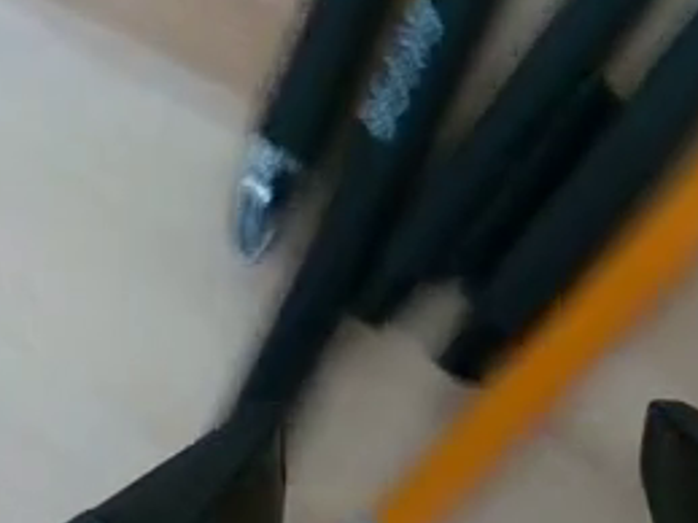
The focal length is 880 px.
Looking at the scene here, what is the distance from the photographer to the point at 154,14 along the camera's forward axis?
0.138 metres

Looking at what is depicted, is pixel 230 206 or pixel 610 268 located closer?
pixel 610 268

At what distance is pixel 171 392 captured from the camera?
0.132 meters

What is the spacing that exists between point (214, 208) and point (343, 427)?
38mm

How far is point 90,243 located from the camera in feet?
0.456

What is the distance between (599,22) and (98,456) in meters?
0.096

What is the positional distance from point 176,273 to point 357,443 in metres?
0.038

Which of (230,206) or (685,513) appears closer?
(685,513)

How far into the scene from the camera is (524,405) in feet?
0.363

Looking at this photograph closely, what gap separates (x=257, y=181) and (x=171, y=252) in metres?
0.019

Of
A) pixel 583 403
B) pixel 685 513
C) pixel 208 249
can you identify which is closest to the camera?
pixel 685 513

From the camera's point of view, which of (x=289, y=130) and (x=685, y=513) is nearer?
(x=685, y=513)

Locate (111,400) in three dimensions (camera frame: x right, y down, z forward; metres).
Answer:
(-0.036, 0.021, 0.136)

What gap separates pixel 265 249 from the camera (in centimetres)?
12.8

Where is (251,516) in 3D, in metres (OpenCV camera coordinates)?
(-0.010, 0.026, 0.087)

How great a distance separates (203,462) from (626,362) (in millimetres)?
56

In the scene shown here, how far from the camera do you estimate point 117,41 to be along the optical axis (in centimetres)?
14.0

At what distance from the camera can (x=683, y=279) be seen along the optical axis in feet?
0.357

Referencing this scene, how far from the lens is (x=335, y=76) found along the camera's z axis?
0.405 feet

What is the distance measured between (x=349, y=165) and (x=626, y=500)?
5.7cm

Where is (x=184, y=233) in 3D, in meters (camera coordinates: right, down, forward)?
(-0.025, -0.004, 0.134)

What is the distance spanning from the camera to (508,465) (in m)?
0.115

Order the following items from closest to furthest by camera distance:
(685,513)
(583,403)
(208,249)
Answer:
(685,513), (583,403), (208,249)
